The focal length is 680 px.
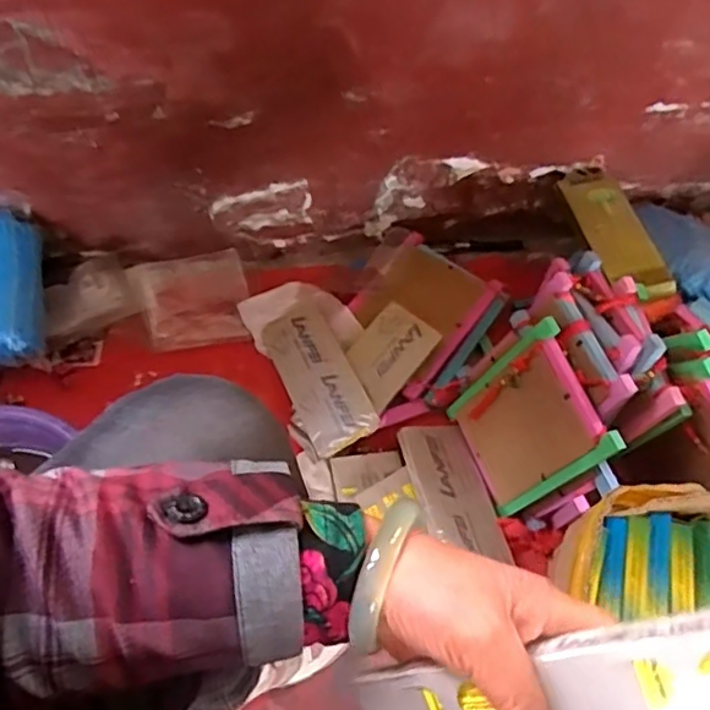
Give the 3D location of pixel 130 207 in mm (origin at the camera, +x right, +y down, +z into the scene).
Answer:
(-305, -200, 928)

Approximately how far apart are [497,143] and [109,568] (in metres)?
0.738

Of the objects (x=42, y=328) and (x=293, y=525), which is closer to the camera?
(x=293, y=525)

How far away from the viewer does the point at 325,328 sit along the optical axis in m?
0.911

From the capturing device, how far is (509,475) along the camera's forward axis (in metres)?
0.785

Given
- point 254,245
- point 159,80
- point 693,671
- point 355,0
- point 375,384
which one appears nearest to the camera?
point 693,671

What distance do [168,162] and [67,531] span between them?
0.648 metres

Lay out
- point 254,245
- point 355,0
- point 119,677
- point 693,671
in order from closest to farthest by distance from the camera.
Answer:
point 693,671 < point 119,677 < point 355,0 < point 254,245

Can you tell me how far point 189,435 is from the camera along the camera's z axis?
392mm

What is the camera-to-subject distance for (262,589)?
0.309 m

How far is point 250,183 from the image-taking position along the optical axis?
90.3 centimetres

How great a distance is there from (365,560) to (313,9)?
1.874 ft

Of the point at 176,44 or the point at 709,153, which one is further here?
the point at 709,153

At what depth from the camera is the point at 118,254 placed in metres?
1.010

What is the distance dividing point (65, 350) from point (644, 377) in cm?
74.7

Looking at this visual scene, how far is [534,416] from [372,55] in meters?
0.427

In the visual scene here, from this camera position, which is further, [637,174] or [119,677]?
[637,174]

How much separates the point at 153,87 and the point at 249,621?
63.8 cm

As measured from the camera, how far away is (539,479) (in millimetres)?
752

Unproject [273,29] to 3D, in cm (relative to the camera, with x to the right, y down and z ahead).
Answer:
(-8.3, -33.0, 69.5)

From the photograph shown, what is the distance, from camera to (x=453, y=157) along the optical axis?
88.8 cm

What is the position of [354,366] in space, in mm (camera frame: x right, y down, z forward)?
(-1, 15, 908)

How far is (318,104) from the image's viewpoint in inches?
31.09
